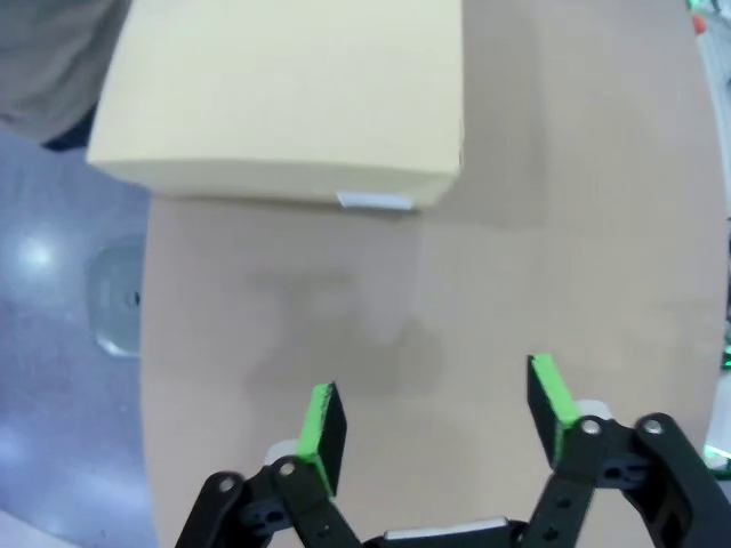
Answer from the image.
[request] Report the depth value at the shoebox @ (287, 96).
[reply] It's 20.6 cm away.
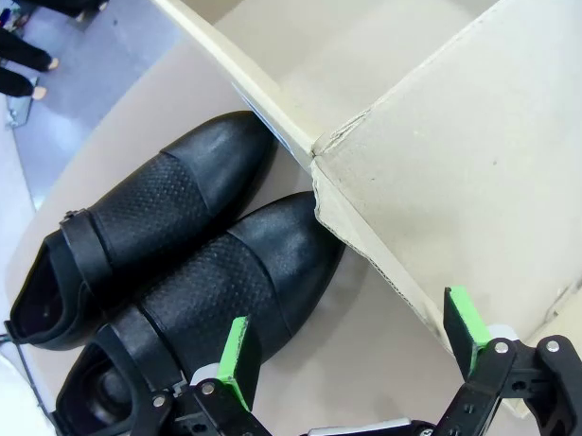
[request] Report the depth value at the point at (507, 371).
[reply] It's 7.3 cm away.
